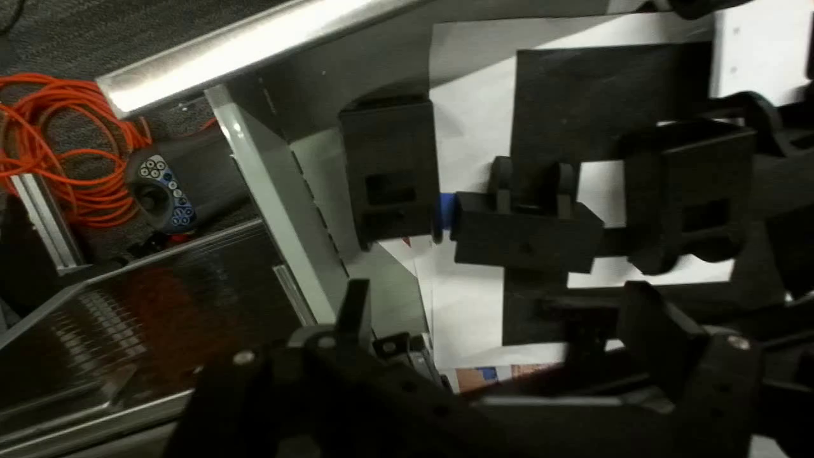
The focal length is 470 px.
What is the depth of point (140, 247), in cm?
101.5
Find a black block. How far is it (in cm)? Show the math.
Location: (388, 126)
Edges: (384, 100), (399, 237)
Apparent size = sqrt((399 - 384)**2 + (237 - 100)**2) = 138 px
Actual size ~ 6.9 cm
Depth = focal length * actual size / apparent size = 470 * 6.9 / 138 = 23.5 cm
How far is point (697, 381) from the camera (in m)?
0.093
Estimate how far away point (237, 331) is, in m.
0.438
